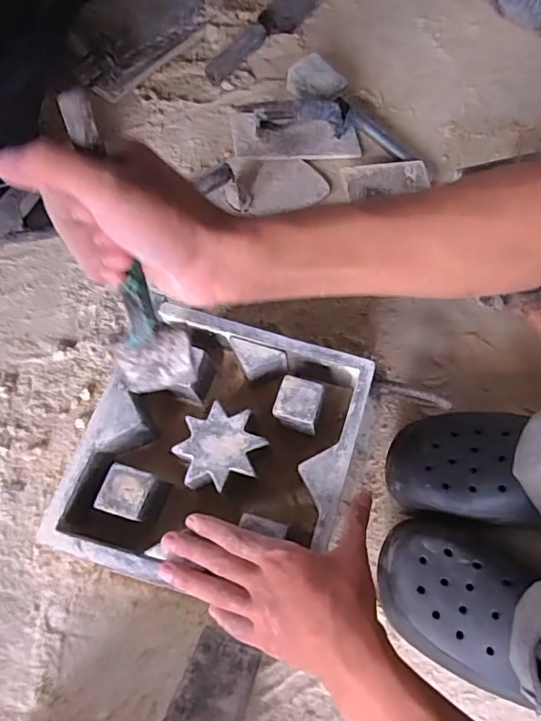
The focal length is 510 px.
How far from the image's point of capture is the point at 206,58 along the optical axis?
0.79 metres

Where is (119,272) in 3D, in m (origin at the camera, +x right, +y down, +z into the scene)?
(-0.082, -0.052, 0.306)

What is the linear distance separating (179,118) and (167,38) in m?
0.14

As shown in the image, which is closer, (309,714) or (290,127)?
(309,714)

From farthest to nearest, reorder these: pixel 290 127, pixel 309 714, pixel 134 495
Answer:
pixel 290 127
pixel 309 714
pixel 134 495

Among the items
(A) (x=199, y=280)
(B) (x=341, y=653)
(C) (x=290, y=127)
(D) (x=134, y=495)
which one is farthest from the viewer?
(C) (x=290, y=127)

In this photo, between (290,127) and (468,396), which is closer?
(468,396)

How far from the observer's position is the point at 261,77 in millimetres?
781

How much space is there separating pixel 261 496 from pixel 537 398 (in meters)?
0.34

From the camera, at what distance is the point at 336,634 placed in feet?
1.10

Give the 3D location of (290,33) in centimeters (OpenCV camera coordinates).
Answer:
(4.2, -53.7, 80.9)

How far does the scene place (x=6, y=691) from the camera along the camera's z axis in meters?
0.53

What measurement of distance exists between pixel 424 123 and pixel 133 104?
0.44 meters

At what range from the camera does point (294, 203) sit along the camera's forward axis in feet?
2.27

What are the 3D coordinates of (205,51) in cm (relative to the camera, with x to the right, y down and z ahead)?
(-9.2, -48.6, 79.5)

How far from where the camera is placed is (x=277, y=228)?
0.28 m

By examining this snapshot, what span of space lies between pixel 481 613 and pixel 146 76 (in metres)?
0.83

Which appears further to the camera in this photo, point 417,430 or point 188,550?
point 417,430

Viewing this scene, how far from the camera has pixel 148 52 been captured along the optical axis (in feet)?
2.54

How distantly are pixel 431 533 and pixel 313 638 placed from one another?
17.8 cm

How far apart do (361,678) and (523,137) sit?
2.604 feet

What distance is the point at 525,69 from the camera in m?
0.80

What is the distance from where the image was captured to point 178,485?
0.51 metres
